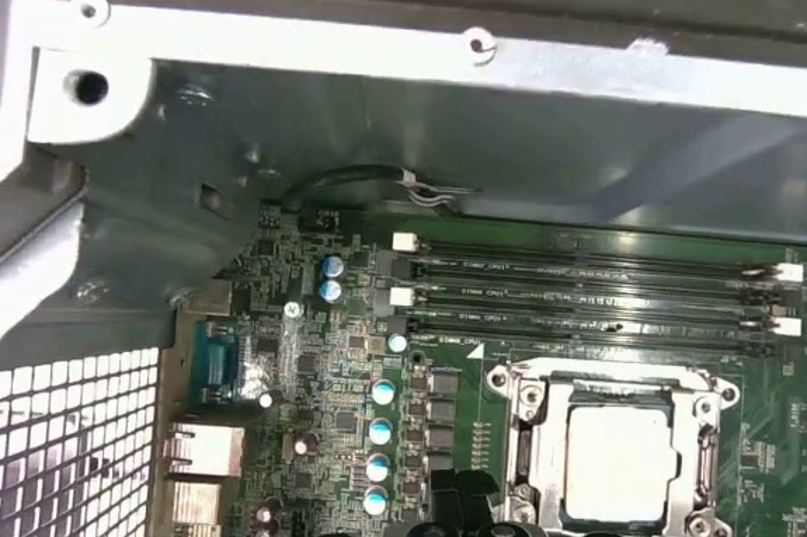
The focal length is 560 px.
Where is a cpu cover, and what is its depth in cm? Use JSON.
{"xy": [609, 373], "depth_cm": 22.0}
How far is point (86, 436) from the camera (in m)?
0.14
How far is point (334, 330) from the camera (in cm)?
21.8
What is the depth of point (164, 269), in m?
0.13
